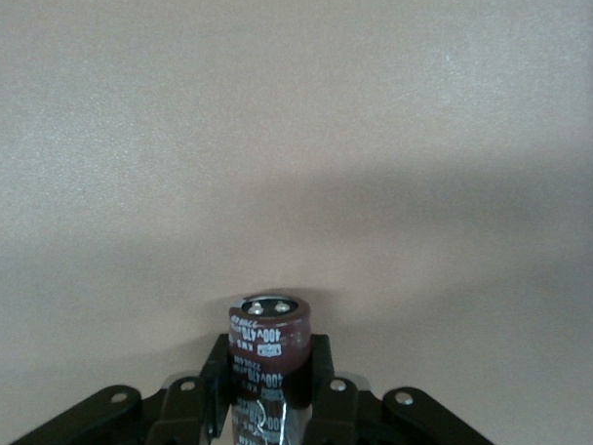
Let me know the depth of the surface at (x=381, y=184).
15.9 centimeters.

Please estimate how far the surface at (x=153, y=237) lies from the electrolytic capacitor at (x=265, y=363). Answer n/a if you can't see it.
7.2 centimeters.

